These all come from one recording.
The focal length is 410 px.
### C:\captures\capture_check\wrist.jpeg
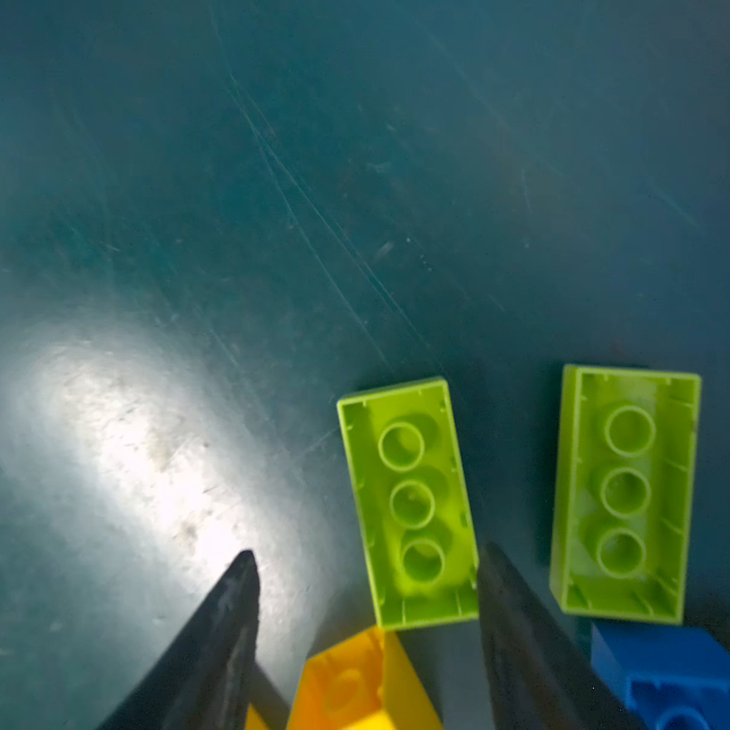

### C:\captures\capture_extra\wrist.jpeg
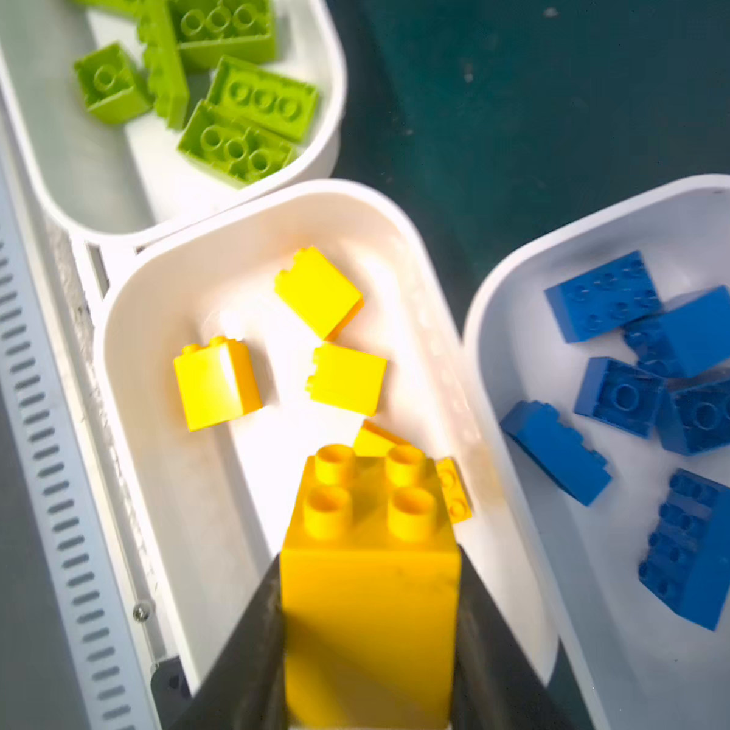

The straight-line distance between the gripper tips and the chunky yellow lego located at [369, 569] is 26 millimeters.
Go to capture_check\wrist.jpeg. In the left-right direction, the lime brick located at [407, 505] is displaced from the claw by 15 millimeters right.
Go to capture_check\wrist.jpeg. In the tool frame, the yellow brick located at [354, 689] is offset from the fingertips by 0 millimeters left, 46 millimeters down and 0 millimeters back.
